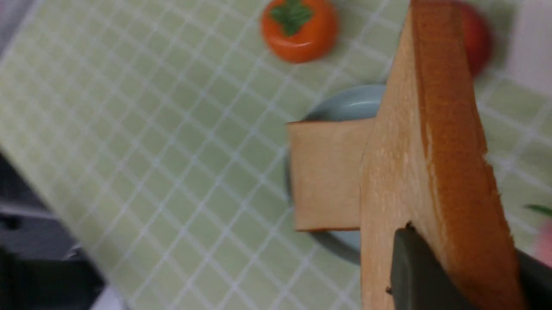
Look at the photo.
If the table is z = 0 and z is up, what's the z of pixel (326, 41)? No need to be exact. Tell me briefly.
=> It's 4 cm up.
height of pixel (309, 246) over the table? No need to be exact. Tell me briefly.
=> It's 0 cm up.
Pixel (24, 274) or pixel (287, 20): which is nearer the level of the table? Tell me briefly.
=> It's pixel (287, 20).
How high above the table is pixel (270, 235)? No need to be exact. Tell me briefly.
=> It's 0 cm up.
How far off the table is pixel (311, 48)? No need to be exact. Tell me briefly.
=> It's 5 cm up.
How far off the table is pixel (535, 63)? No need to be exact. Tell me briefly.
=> It's 8 cm up.
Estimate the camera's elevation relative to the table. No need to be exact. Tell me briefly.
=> It's 40 cm up.
